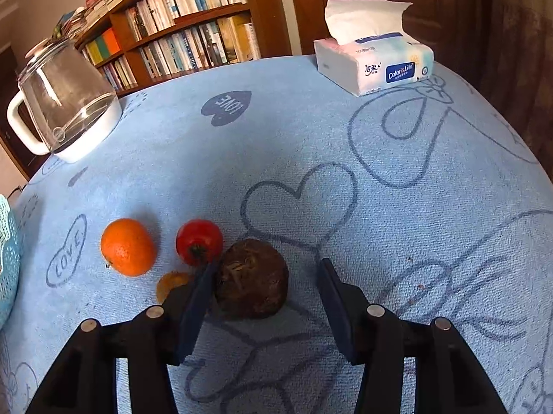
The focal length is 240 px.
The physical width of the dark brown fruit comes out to 0.036 metres.
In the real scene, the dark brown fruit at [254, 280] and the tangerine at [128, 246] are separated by 0.078 metres, point to point.
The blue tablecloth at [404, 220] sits 0.127 metres from the camera.
